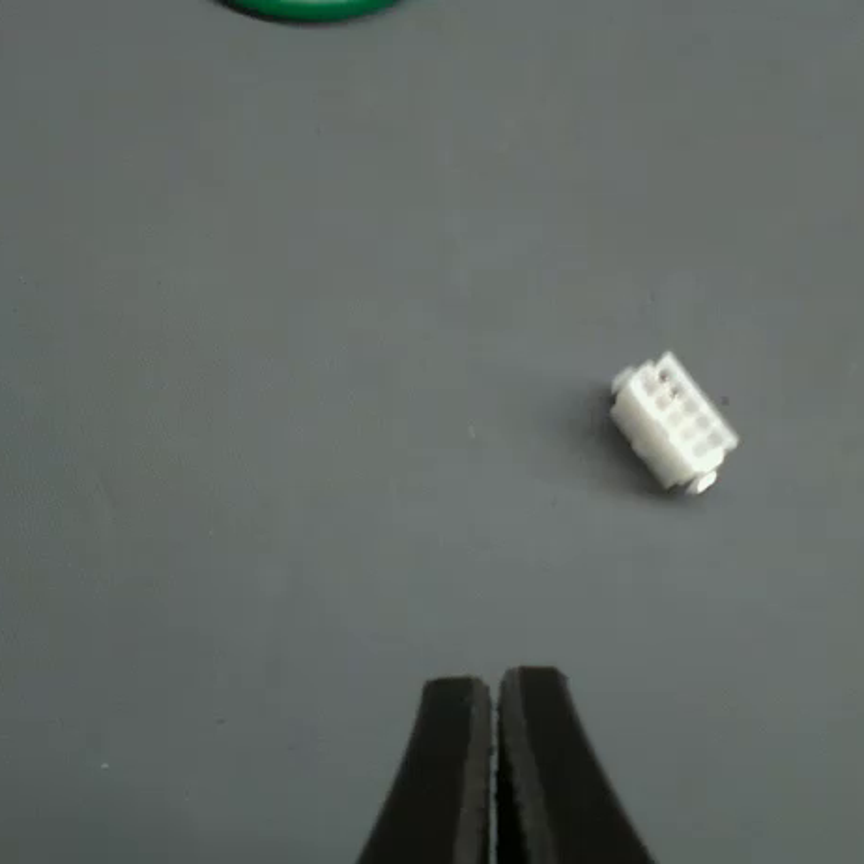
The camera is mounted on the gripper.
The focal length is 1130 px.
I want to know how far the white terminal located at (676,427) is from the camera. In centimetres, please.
24.2
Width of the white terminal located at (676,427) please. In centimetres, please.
2.9
